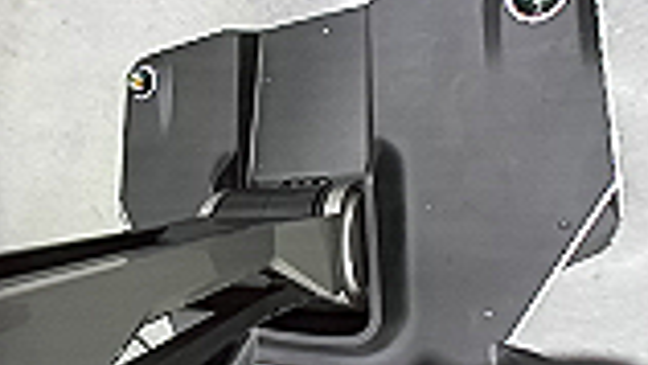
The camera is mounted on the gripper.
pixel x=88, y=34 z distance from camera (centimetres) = 101
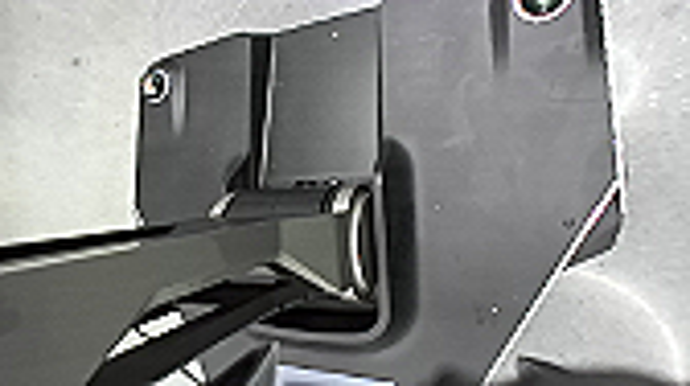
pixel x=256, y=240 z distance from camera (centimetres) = 25
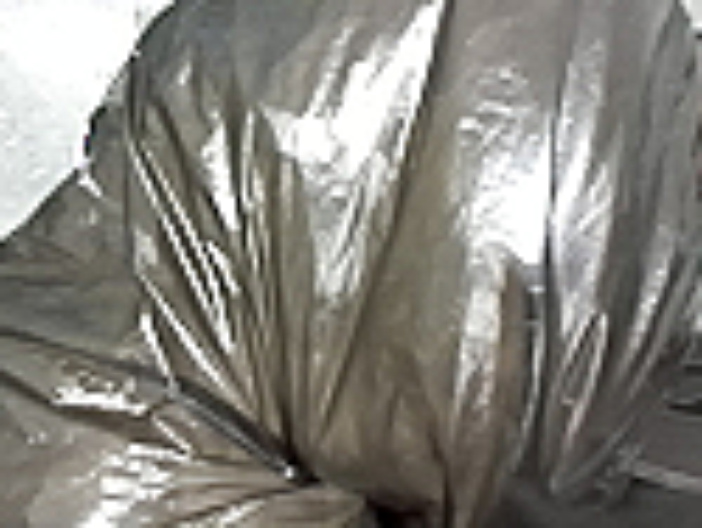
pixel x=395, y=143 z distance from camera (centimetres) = 13
